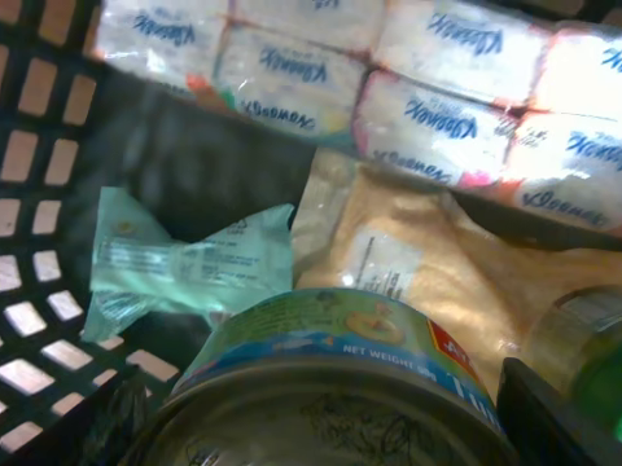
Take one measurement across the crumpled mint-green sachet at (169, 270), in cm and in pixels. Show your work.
True size: about 9.6 cm
Endpoints: (93, 263), (291, 283)
Apparent size = sqrt((291 - 93)^2 + (283 - 263)^2) = 199 px
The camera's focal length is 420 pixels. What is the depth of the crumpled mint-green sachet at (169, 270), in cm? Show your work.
Distance from the camera = focal length * true size / apparent size = 420 * 9.6 / 199 = 20.3 cm
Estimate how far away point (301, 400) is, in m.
0.065
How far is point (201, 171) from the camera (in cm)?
24.1
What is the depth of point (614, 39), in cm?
12.7
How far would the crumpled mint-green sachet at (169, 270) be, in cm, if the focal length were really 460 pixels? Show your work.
Distance from the camera = focal length * true size / apparent size = 460 * 9.6 / 199 = 22.2 cm
